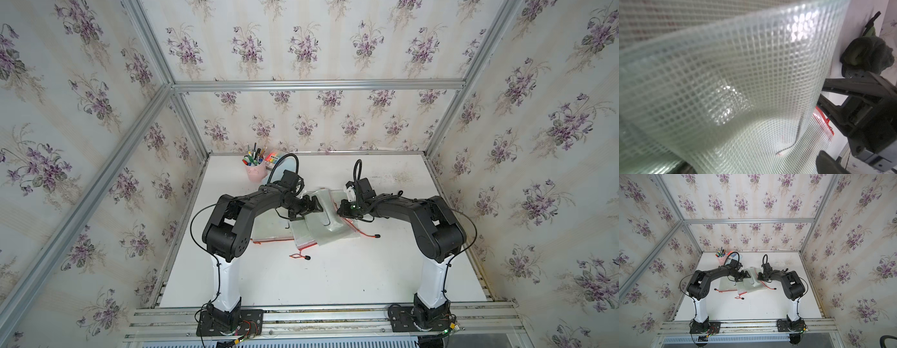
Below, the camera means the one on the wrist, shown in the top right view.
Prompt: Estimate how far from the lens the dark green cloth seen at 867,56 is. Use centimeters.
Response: around 22.2 centimeters

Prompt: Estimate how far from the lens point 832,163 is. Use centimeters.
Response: around 7.6 centimeters

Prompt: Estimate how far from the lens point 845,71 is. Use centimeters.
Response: around 24.8 centimeters

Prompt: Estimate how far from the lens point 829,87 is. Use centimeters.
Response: around 16.0 centimeters

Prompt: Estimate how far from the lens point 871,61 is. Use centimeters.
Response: around 22.5 centimeters

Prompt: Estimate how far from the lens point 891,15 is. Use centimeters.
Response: around 47.1 centimeters

